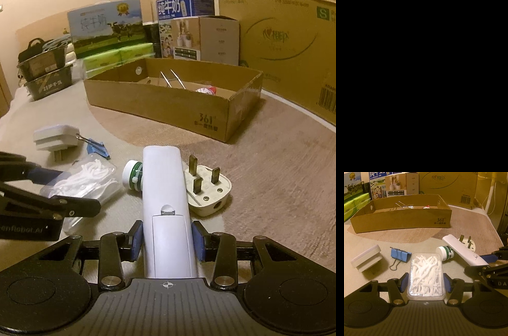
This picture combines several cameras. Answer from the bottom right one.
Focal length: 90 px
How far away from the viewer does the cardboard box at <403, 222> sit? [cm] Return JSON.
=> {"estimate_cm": 26.8}
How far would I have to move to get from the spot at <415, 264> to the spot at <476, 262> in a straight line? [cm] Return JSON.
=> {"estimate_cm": 11.3}
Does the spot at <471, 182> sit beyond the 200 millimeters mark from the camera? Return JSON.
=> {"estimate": true}
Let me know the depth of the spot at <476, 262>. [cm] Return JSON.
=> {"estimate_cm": 16.0}
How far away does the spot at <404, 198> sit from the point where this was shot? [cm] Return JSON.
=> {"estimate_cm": 38.8}
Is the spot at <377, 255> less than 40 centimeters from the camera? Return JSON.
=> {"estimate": true}
